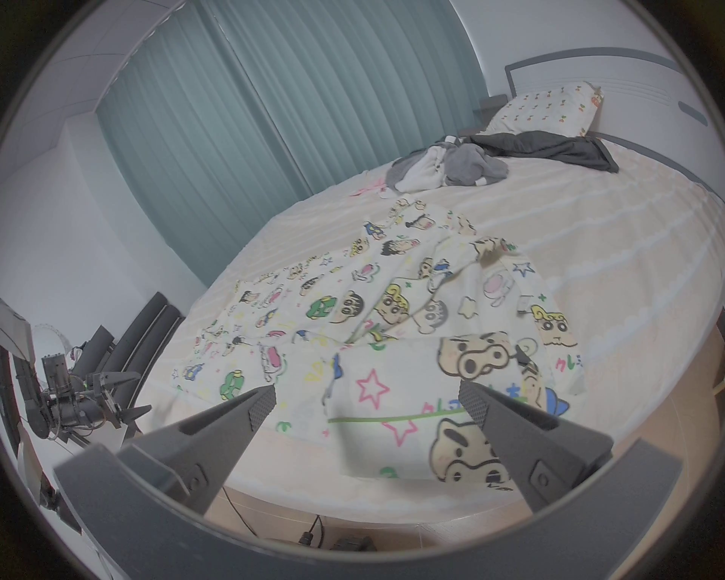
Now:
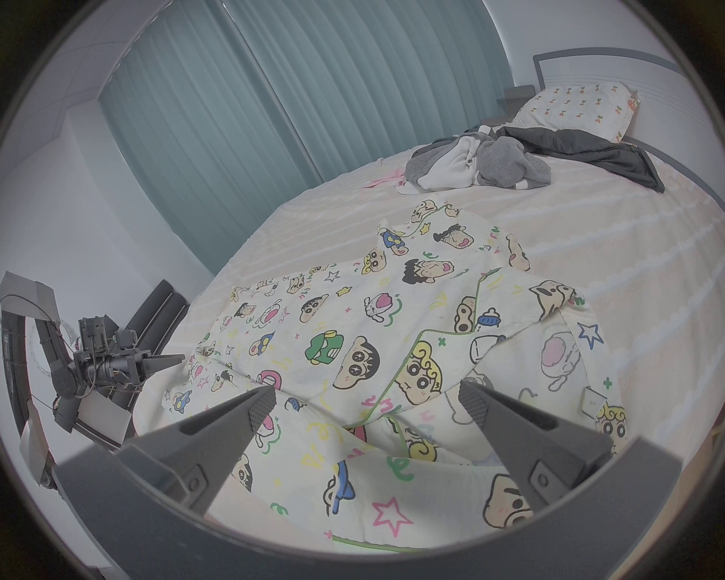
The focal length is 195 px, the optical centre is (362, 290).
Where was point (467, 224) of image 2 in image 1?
[431, 213]
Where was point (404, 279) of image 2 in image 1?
[382, 253]
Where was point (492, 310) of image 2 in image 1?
[443, 260]
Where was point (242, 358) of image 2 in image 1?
[250, 330]
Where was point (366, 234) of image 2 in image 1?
[353, 230]
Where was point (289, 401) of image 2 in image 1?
[296, 334]
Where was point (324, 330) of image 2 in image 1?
[321, 297]
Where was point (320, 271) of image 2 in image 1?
[316, 259]
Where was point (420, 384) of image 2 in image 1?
[393, 311]
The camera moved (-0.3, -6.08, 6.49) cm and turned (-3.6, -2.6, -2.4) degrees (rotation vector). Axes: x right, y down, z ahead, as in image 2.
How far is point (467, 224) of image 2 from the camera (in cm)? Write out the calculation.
In image 1: (431, 213)
Lens distortion: too large to triangulate
Estimated depth: about 24.0 cm
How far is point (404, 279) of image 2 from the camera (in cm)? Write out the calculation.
In image 1: (382, 253)
Lens distortion: small
Without the rotation = (382, 253) rotated by (3.6, 2.6, 2.4) degrees = (393, 241)
Parallax in y = 241 - 279 = -38 px
Pixels from centre = 241 - 290 = -49 px
Depth = (focal length * move down - pixels from centre * move ahead) / parallax = (195 * (-6.08) - (-49) * 6.49) / (-38) = (-1185.6 - (-318.01)) / (-38) = -867.59 / (-38) = 22.8 cm
